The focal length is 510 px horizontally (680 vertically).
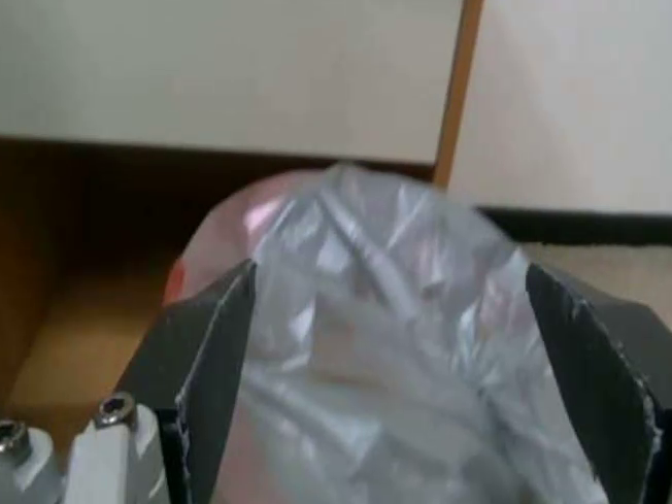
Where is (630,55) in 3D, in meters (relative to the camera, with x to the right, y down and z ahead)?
(0.422, -0.212, 0.717)

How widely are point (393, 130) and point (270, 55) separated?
9.5cm

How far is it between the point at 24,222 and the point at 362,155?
0.35 meters

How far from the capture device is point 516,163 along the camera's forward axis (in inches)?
30.88

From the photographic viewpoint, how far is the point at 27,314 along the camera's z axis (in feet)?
1.66

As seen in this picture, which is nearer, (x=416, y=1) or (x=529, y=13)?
(x=416, y=1)

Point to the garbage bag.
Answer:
(387, 324)

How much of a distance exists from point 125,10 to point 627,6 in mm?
658

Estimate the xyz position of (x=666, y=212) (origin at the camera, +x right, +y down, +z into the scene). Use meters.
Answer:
(0.565, -0.050, 0.844)

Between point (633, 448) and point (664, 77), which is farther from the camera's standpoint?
point (664, 77)

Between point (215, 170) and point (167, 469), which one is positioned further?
point (215, 170)

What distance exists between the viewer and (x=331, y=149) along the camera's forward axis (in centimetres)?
37.1

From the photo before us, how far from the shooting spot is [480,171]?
786 mm

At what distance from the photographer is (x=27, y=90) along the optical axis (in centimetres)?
33.6

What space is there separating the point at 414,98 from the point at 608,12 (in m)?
0.49

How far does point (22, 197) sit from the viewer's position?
49.1 centimetres

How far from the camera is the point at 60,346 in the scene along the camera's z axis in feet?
1.69

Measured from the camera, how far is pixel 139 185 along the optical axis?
2.274 feet
